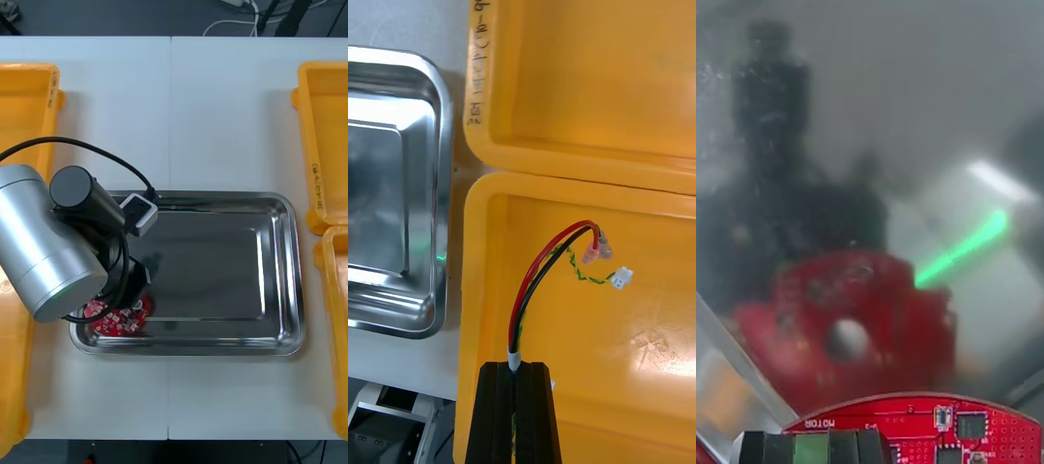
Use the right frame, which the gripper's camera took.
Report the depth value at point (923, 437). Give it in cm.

It's roughly 12.2cm from the lens.

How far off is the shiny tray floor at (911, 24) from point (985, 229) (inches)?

It comes to 2.4in.

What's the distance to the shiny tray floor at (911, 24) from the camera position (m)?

Close to 0.137m.

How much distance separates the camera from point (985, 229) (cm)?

Close to 15.7cm.

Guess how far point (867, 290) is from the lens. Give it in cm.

I'd say 15.5cm.

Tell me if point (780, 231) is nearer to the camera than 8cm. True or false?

False.

